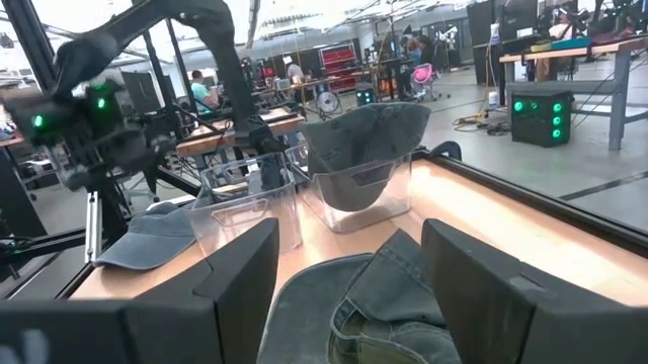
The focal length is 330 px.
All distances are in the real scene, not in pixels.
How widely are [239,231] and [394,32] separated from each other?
194.11 inches

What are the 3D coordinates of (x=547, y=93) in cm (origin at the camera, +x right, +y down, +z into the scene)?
(216.6, -86.6, 314.4)

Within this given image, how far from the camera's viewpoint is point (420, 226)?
0.50 m

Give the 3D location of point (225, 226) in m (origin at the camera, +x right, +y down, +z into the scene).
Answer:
(-0.138, 0.062, 0.466)

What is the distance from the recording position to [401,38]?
4750 millimetres

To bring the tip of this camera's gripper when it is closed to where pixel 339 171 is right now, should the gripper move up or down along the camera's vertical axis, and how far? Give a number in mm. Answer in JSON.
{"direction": "up", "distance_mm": 36}

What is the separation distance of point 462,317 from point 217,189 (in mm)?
579

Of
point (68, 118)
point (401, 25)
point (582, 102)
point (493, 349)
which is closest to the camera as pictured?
point (493, 349)

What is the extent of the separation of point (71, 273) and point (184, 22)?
495 millimetres

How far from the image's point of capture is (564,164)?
2.74m

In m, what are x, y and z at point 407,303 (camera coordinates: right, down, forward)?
(0.083, 0.119, 0.323)

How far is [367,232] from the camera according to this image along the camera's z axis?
51.3 centimetres

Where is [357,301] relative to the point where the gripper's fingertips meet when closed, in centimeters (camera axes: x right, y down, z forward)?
(2.4, 9.9, 21.6)

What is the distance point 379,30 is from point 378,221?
4762mm

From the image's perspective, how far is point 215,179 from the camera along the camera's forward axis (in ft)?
2.02

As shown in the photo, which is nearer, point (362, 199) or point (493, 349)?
point (493, 349)

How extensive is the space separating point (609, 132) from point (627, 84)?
43.4cm

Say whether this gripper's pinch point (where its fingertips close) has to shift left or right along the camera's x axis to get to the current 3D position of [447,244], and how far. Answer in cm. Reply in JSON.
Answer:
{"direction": "right", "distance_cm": 2.3}

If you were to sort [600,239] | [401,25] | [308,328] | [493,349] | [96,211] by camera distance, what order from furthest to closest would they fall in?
[401,25], [96,211], [600,239], [308,328], [493,349]

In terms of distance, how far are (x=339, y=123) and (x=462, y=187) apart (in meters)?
0.29

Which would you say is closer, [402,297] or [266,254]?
[266,254]

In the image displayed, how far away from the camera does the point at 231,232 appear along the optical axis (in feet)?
1.55

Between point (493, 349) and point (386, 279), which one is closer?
point (493, 349)

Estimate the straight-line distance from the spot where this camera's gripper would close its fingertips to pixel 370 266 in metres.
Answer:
0.24

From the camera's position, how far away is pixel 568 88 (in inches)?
121.92

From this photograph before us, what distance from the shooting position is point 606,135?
3.10m

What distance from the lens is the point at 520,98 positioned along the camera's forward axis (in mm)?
3369
